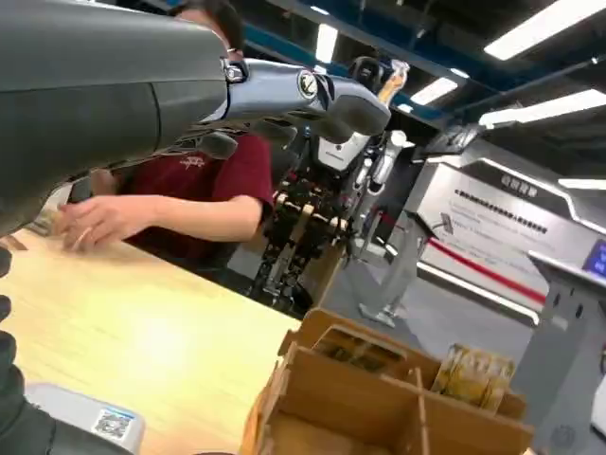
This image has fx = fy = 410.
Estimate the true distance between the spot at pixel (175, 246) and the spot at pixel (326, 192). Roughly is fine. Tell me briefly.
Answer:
Estimated: 134 cm.
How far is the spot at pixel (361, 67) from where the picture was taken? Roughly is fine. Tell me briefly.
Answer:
Estimated at 192 cm.
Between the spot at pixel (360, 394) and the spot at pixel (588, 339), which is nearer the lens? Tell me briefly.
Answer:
The spot at pixel (360, 394) is closest.
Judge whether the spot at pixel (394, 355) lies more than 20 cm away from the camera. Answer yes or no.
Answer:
yes
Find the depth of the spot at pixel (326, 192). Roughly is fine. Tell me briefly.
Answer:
The depth is 207 cm.
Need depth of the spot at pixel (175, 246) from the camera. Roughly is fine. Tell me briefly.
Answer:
It's about 81 cm away.
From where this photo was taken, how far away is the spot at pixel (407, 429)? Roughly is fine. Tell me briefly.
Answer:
28 cm from the camera.
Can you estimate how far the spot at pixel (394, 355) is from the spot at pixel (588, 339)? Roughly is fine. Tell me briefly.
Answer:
Roughly 117 cm.
